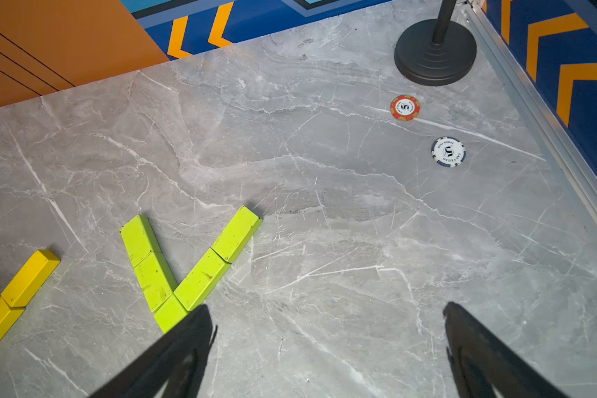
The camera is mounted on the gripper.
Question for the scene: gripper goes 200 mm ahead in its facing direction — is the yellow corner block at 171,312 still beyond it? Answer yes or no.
No.

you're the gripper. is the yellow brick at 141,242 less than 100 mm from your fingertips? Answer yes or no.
No.

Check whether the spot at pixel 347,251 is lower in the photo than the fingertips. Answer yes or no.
No.

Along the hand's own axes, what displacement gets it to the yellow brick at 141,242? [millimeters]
left: 245, down: 112, forward: 176

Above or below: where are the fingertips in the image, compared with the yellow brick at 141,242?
Below.

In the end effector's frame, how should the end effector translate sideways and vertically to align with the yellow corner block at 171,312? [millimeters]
left: 180, down: 153

